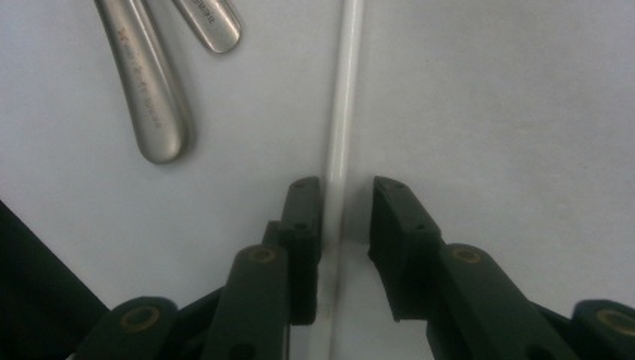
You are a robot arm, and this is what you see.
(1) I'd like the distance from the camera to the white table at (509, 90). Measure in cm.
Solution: 10.5 cm.
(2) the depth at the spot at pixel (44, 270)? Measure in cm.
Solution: 11.2 cm.
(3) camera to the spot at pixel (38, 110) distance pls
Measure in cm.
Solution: 10.3 cm.
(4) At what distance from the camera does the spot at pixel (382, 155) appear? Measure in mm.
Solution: 107 mm.
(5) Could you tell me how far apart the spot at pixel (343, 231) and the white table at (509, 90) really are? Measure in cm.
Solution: 7.1 cm.
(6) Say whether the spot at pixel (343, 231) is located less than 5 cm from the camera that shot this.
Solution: No.
